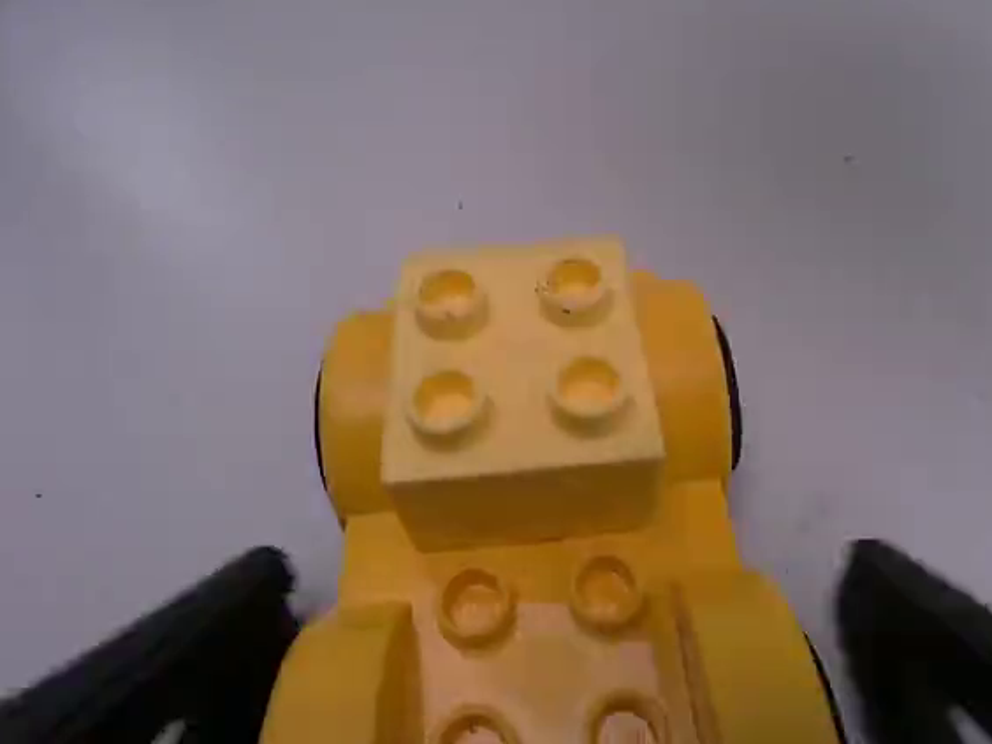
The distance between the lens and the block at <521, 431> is 77 mm.
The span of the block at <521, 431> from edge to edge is 31 mm.
